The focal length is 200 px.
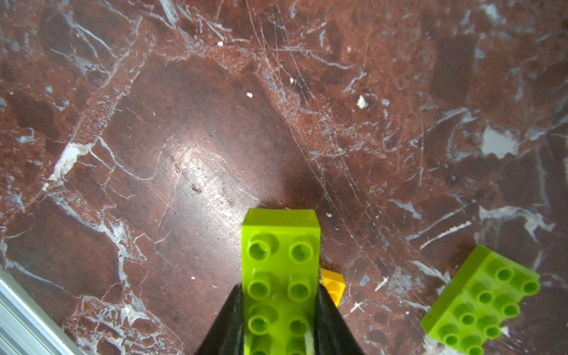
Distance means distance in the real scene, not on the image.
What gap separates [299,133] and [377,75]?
0.051 m

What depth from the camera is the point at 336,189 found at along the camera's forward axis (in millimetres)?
125

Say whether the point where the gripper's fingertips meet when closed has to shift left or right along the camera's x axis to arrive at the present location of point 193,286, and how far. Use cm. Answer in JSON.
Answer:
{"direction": "left", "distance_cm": 6.4}

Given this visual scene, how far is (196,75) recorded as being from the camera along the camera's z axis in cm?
11.9

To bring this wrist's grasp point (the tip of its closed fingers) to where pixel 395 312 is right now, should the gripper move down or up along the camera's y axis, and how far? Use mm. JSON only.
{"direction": "down", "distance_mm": 36}

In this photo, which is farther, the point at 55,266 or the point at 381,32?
the point at 55,266

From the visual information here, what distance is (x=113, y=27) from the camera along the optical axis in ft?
0.386

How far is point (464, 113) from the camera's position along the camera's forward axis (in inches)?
4.33

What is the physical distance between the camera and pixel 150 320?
6.26 inches

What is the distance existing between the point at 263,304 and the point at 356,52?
4.95 inches

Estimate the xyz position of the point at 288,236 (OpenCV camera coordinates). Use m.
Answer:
(0.004, 0.021, 0.078)

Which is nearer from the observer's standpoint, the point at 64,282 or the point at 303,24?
the point at 303,24

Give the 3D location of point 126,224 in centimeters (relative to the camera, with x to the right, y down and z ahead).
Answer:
(-10.9, 3.2, 14.3)

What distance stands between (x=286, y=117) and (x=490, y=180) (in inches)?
4.88

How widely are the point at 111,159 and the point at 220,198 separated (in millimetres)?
78

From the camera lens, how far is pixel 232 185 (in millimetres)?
130

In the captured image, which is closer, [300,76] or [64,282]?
[300,76]

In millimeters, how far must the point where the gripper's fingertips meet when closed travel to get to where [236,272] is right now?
58

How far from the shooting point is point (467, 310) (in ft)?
0.393

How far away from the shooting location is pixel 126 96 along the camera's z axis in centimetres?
12.5

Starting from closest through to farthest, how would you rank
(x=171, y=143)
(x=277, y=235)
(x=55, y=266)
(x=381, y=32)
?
(x=277, y=235)
(x=381, y=32)
(x=171, y=143)
(x=55, y=266)

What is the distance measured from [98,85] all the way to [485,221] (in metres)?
0.252

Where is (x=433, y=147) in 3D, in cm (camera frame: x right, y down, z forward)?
(9.0, -1.6, 11.5)

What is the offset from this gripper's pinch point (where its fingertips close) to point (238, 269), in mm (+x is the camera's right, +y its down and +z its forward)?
(-29, 10, 47)

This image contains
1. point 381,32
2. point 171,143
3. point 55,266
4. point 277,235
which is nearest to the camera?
point 277,235

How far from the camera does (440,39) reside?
0.104 meters

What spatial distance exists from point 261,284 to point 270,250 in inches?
0.64
